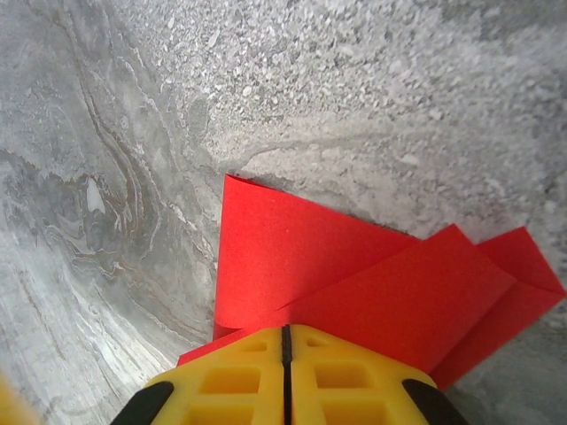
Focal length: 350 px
Operator: From the camera, how far is pixel (260, 367)?
a) 16.1 centimetres
b) 24.5 centimetres
c) 10.6 centimetres
d) 7.0 centimetres
Robot: d
Operator: From the camera, how far is pixel (178, 325)?
a) 1.7 centimetres
b) 3.4 centimetres
c) 6.8 centimetres
d) 13.7 centimetres
Robot: d
Operator: From the camera, how far is pixel (15, 381)?
a) 43.2 centimetres
b) 94.2 centimetres
Robot: a
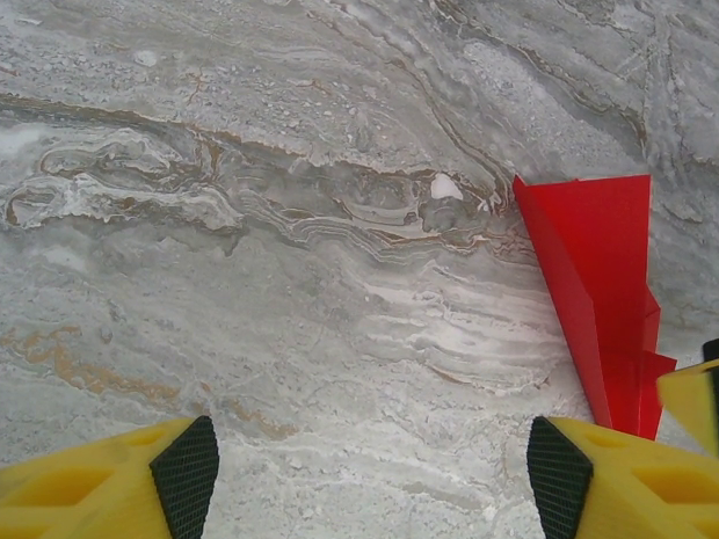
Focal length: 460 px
Operator: From the camera, how far is pixel (458, 378)?
a) 10.9 centimetres
b) 52.8 centimetres
c) 24.0 centimetres
Robot: c
Operator: From the camera, how far is pixel (542, 362)?
a) 26.0 centimetres
b) 3.6 centimetres
c) 13.5 centimetres
d) 7.0 centimetres
Robot: a
Operator: From the camera, how far is pixel (155, 255)?
a) 21.1 centimetres
b) 37.5 centimetres
Robot: a
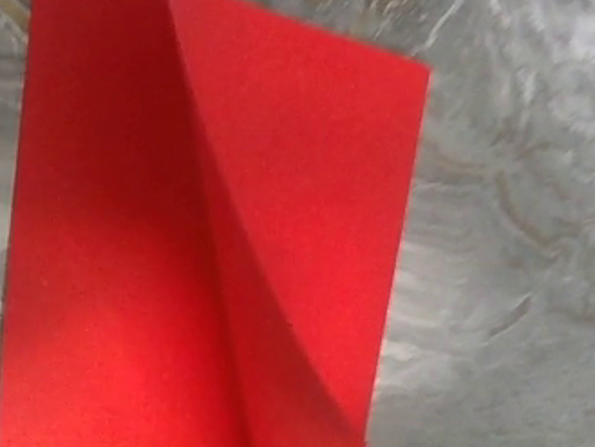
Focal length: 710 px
Operator: From the camera, how far is pixel (161, 362)?
a) 8.6 centimetres
b) 13.7 centimetres
Robot: b
Operator: From the camera, how far is pixel (570, 209)?
a) 48.1 centimetres
b) 24.0 centimetres
Robot: b
Operator: From the camera, how far is pixel (465, 109)?
a) 19.0 centimetres
b) 32.5 centimetres
Robot: a
